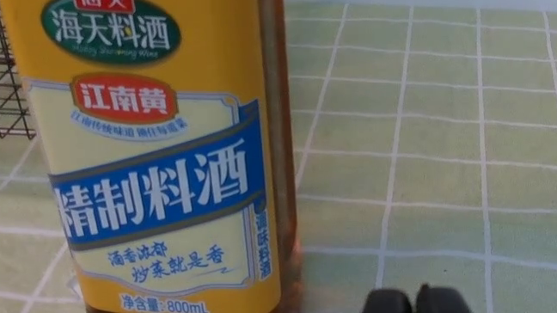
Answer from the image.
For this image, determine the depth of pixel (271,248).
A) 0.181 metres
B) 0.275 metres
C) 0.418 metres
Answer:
B) 0.275 metres
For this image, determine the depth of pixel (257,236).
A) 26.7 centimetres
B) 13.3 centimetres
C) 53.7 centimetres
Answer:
A) 26.7 centimetres
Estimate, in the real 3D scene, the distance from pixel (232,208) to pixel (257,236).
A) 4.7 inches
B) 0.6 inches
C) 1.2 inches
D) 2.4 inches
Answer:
B) 0.6 inches
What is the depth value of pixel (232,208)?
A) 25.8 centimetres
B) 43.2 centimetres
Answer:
A) 25.8 centimetres
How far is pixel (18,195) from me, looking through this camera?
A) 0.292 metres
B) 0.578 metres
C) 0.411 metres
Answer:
C) 0.411 metres
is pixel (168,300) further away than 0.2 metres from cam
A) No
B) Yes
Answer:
B) Yes
